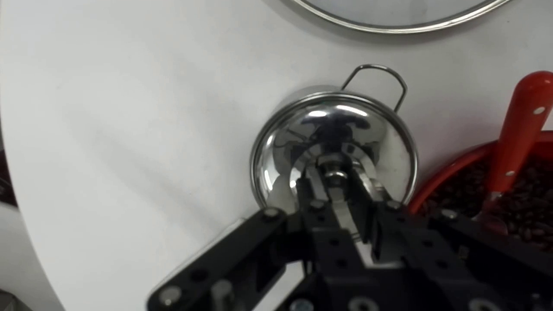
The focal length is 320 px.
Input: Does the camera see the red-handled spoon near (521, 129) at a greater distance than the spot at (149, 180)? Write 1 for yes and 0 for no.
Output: 0
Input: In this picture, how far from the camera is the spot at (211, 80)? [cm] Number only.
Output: 23.4
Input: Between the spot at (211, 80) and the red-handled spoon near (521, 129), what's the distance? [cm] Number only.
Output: 19.1
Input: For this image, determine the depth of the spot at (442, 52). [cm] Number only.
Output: 21.9
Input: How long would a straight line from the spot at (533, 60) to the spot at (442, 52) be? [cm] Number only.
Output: 6.2
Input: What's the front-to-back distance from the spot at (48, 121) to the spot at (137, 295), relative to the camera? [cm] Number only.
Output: 5.7
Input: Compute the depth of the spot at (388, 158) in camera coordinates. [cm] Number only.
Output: 18.6
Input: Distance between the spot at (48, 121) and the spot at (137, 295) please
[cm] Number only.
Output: 18.0
